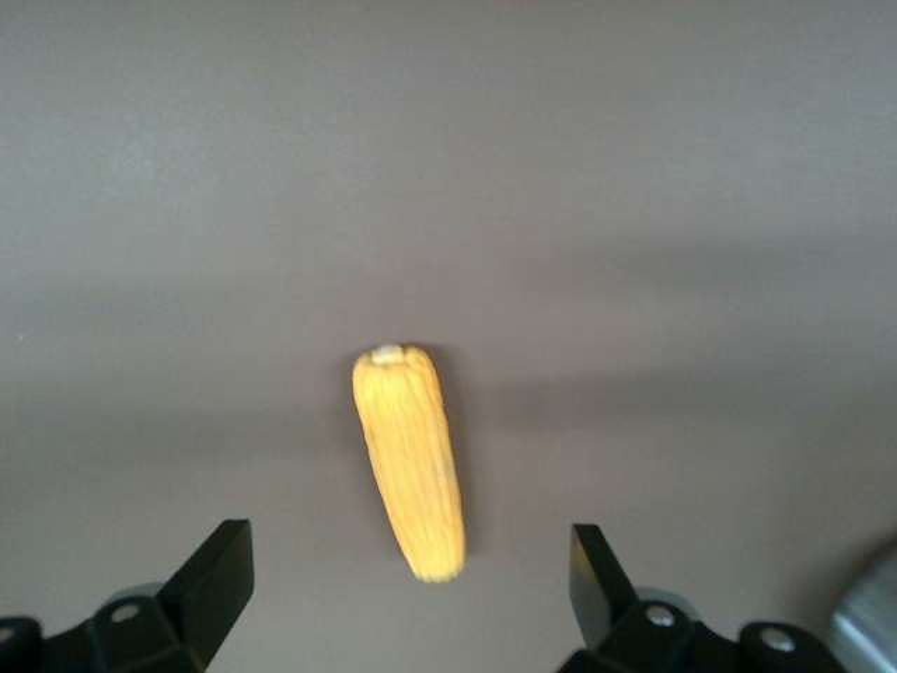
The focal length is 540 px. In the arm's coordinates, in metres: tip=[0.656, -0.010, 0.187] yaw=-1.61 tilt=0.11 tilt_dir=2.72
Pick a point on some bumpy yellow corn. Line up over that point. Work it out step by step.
Bumpy yellow corn: pixel (394, 377)
Where the gripper would land: (444, 368)
Gap right in the image ≈ -0.026 m
Gap up in the image ≈ 0.005 m
Image right, in the arm's axes = (cos(yaw), sin(yaw)) = (cos(-1.61), sin(-1.61)) = (-0.039, -0.999)
Image up, in the arm's axes = (-sin(yaw), cos(yaw)) = (0.999, -0.039)
Move = gap right · image right + gap up · image up = -0.026 · (-0.039, -0.999) + 0.005 · (0.999, -0.039) = (0.006, 0.026) m
Goal = tip + move = (0.656, -0.010) + (0.006, 0.026) = (0.662, 0.016) m
Distance to move = √(0.006² + 0.026²) = 0.027 m
Lined up before moving (within 0.02 m)? 0.027 ≥ 0.02, so no
